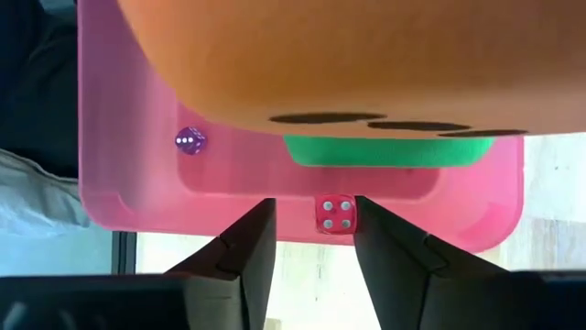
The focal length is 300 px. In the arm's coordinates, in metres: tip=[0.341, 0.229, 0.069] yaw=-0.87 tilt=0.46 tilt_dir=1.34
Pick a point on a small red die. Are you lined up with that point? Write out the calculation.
Small red die: at (336, 218)
Going straight down, the gripper lands at: (320, 214)
Gap right in the picture: about 0.008 m
Gap up in the picture: about 0.000 m
Picture right, in the arm's axes = (cos(yaw), sin(yaw)) = (cos(-0.87), sin(-0.87)) = (0.645, -0.764)
Picture up, in the arm's axes = (-sin(yaw), cos(yaw)) = (0.764, 0.645)
Move = gap right * picture right + gap up * picture up = 0.008 * (0.645, -0.764) + 0.000 * (0.764, 0.645) = (0.005, -0.006) m
Target = tip + move = (0.341, 0.229) + (0.005, -0.006) = (0.346, 0.223) m
Distance to move = sqrt(0.005^2 + (-0.006)^2) = 0.008 m
Lined up (within 0.02 m)? 0.008 < 0.02, so yes
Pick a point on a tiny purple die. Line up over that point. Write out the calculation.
Tiny purple die: at (189, 141)
Going straight down, the gripper lands at: (320, 214)
Gap right in the picture: about -0.096 m
Gap up in the picture: about 0.033 m
Picture right, in the arm's axes = (cos(yaw), sin(yaw)) = (cos(-0.87), sin(-0.87)) = (0.645, -0.764)
Picture up, in the arm's axes = (-sin(yaw), cos(yaw)) = (0.764, 0.645)
Move = gap right * picture right + gap up * picture up = -0.096 * (0.645, -0.764) + 0.033 * (0.764, 0.645) = (-0.037, 0.095) m
Target = tip + move = (0.341, 0.229) + (-0.037, 0.095) = (0.304, 0.324) m
Distance to move = sqrt((-0.037)^2 + 0.095^2) = 0.102 m
Lined up to begin with (within 0.02 m)? 0.102 >= 0.02, so no
